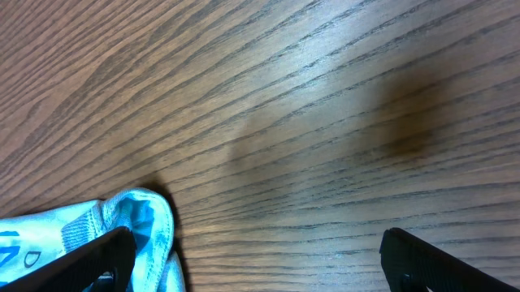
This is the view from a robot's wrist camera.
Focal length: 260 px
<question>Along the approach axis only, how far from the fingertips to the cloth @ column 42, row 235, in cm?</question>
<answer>Roughly 9.4 cm ahead of the tips.</answer>
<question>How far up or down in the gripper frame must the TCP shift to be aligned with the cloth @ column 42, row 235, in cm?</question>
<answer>The gripper should go 8.9 cm down.</answer>
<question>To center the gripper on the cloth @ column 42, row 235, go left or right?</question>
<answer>left</answer>
